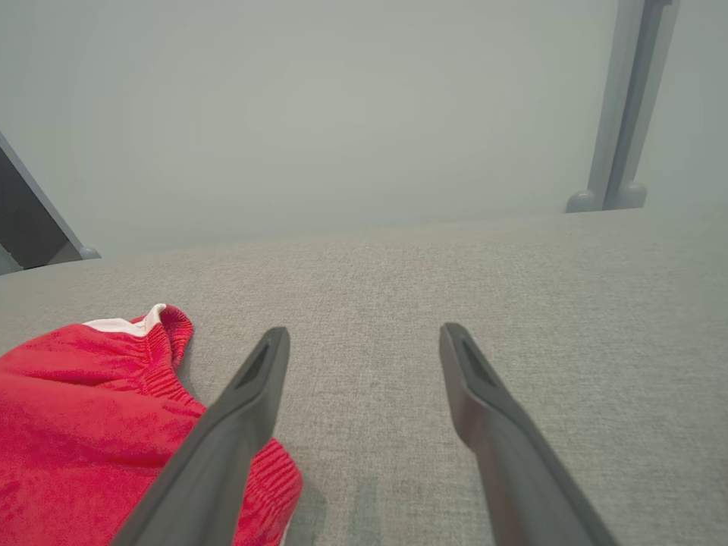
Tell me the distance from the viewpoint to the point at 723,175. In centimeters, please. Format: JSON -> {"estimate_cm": 52.5}
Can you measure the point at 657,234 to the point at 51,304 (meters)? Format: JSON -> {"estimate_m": 0.510}
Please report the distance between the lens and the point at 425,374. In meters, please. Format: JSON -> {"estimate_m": 0.197}
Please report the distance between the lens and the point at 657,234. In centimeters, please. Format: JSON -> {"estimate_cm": 26.7}
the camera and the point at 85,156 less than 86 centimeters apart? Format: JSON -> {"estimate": true}
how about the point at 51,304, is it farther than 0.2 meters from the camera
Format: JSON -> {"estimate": true}
